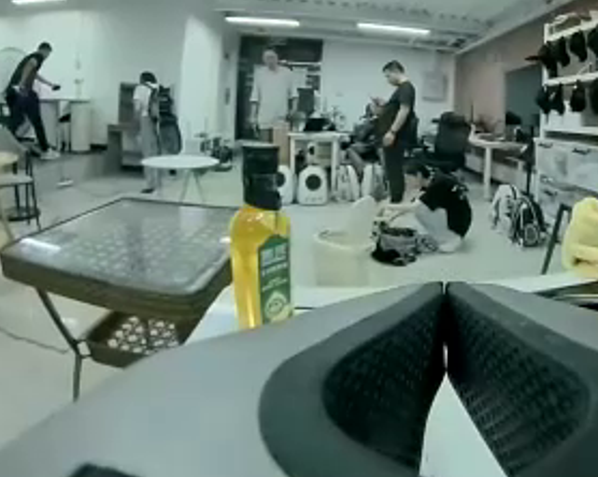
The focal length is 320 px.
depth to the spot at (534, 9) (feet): 8.6
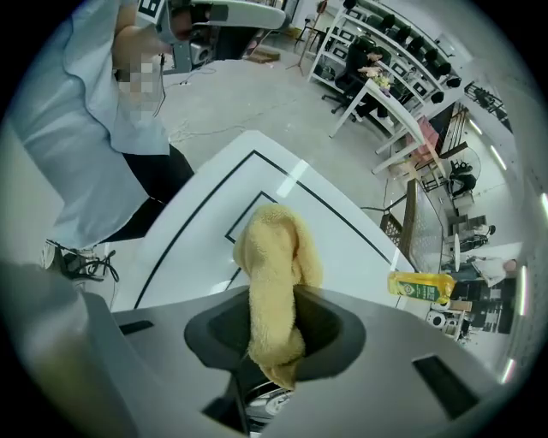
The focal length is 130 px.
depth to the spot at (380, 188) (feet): 4.8
